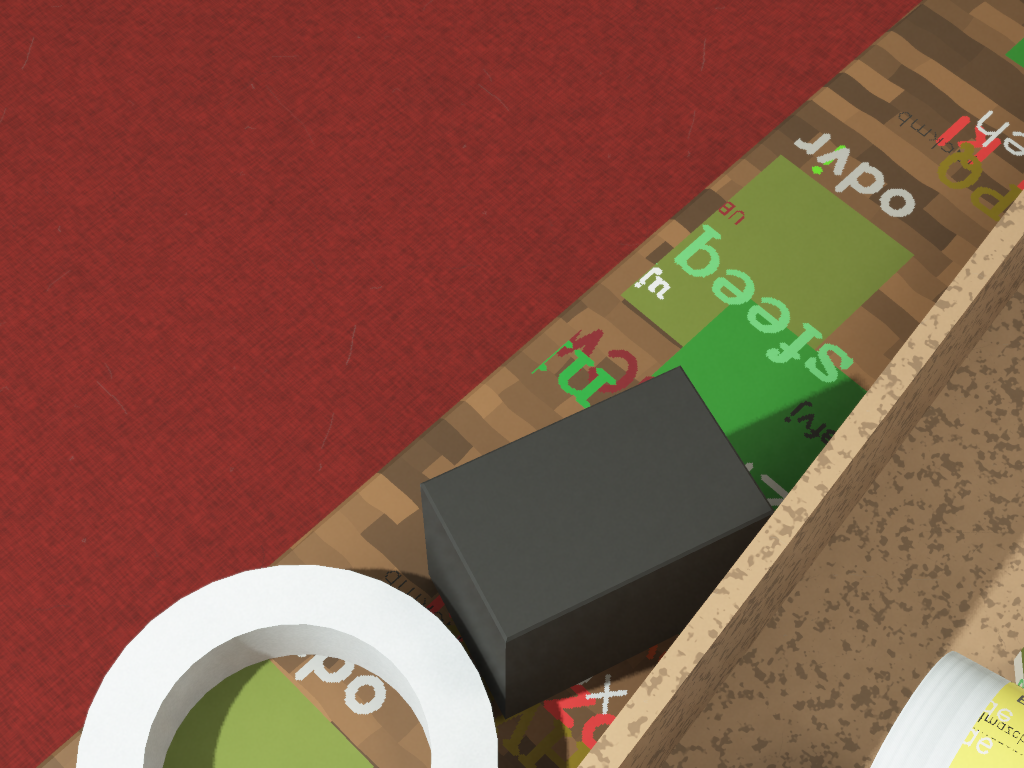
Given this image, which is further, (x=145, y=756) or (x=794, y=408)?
(x=794, y=408)

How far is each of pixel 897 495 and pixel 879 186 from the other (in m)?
0.116

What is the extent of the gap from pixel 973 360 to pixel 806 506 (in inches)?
5.17

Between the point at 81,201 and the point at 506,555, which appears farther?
the point at 81,201

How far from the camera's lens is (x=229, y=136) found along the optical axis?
1367 millimetres

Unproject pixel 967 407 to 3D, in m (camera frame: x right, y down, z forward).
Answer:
(0.140, 0.007, 0.524)

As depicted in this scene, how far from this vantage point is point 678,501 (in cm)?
44.2

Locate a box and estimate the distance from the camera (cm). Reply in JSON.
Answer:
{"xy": [589, 537], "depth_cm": 43.7}

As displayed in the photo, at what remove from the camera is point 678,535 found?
0.437m

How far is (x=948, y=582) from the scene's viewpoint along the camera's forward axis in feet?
1.626

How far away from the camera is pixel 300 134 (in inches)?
53.88

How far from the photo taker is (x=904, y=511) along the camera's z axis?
0.507 metres

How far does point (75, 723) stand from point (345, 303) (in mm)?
367

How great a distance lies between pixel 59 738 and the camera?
112.5cm

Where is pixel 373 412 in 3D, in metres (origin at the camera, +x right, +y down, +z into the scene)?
(-0.102, 0.021, 1.245)

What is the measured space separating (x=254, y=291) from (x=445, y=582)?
84.9cm

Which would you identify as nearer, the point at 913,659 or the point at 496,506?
the point at 496,506

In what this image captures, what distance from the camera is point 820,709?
0.477 metres
